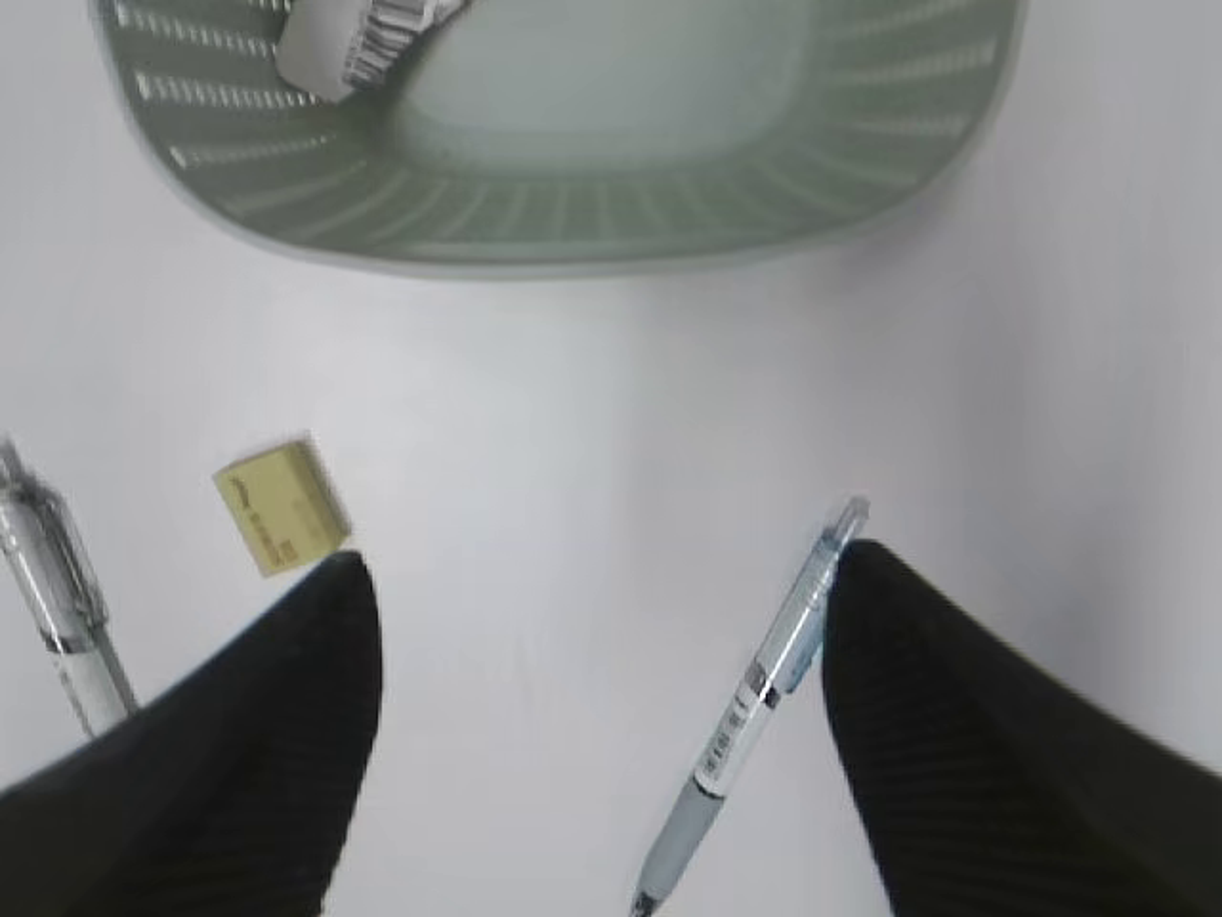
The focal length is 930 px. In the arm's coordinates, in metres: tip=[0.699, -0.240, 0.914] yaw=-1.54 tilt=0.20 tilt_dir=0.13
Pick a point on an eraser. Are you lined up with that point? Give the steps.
Eraser: at (291, 516)
Spot straight below the gripper: (605, 405)
Gap right in the image ≈ -0.082 m
Gap up in the image ≈ -0.027 m
Image right, in the arm's axes = (cos(yaw), sin(yaw)) = (cos(-1.54), sin(-1.54)) = (0.031, -1.000)
Image up, in the arm's axes = (-sin(yaw), cos(yaw)) = (1.000, 0.031)
Move = gap right × image right + gap up × image up = -0.082 × (0.031, -1.000) + (-0.027) × (1.000, 0.031) = (-0.030, 0.081) m
Target = tip + move = (0.699, -0.240) + (-0.030, 0.081) = (0.669, -0.159) m
Distance to move = √((-0.030)² + 0.081²) = 0.086 m
Lined up (within 0.02 m)? 0.086 ≥ 0.02, so no
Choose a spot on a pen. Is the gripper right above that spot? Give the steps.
Pen: at (41, 543)
Spot straight below the gripper: (605, 405)
Gap right in the image ≈ -0.149 m
Gap up in the image ≈ -0.035 m
Image right, in the arm's axes = (cos(yaw), sin(yaw)) = (cos(-1.54), sin(-1.54)) = (0.031, -1.000)
Image up, in the arm's axes = (-sin(yaw), cos(yaw)) = (1.000, 0.031)
Move = gap right × image right + gap up × image up = -0.149 × (0.031, -1.000) + (-0.035) × (1.000, 0.031) = (-0.040, 0.148) m
Target = tip + move = (0.699, -0.240) + (-0.040, 0.148) = (0.659, -0.092) m
Distance to move = √((-0.040)² + 0.148²) = 0.153 m
Lined up (within 0.02 m)? 0.153 ≥ 0.02, so no
